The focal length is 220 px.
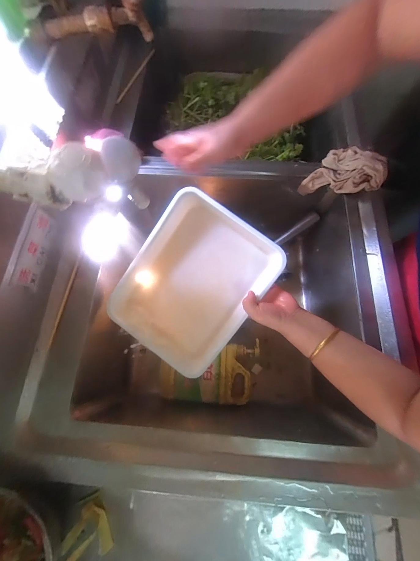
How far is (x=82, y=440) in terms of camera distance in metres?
0.351

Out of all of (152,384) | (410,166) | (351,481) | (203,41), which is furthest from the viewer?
(410,166)

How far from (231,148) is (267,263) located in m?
0.219

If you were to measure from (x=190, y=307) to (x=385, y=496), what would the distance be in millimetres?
416

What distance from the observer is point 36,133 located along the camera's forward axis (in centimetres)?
39.9

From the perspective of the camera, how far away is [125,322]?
0.459 meters

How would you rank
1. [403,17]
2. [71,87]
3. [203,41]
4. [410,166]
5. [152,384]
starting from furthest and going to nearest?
[410,166] > [203,41] > [152,384] > [71,87] > [403,17]

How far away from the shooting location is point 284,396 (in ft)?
1.866

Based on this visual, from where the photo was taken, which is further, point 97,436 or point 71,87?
point 71,87

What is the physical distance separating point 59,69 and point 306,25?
30.31 inches

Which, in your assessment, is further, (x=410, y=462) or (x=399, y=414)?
(x=410, y=462)

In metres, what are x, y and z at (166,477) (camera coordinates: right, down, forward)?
(-0.065, 0.292, 0.327)

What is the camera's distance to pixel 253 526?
0.322m

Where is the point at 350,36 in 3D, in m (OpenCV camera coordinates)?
(0.189, -0.326, 0.295)

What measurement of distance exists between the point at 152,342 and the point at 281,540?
36.4 centimetres

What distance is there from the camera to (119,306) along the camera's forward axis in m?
0.460

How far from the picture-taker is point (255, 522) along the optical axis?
0.321 metres

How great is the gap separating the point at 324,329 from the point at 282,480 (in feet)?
0.749

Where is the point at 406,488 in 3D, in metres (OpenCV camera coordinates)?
(0.275, 0.291, 0.308)

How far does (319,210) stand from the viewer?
572mm

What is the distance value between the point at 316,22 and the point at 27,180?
1016 mm

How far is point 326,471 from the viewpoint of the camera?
0.326 metres

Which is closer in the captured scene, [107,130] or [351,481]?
[351,481]
